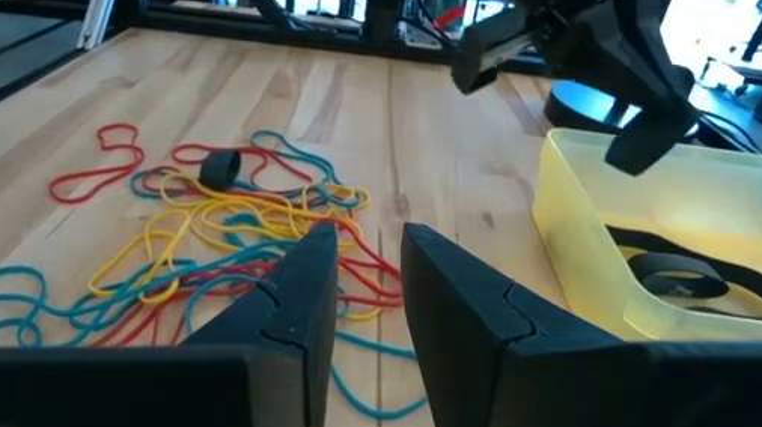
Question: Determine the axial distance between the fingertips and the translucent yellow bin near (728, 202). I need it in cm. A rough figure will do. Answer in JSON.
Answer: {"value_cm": 25}

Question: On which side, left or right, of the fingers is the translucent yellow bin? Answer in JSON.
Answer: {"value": "right"}

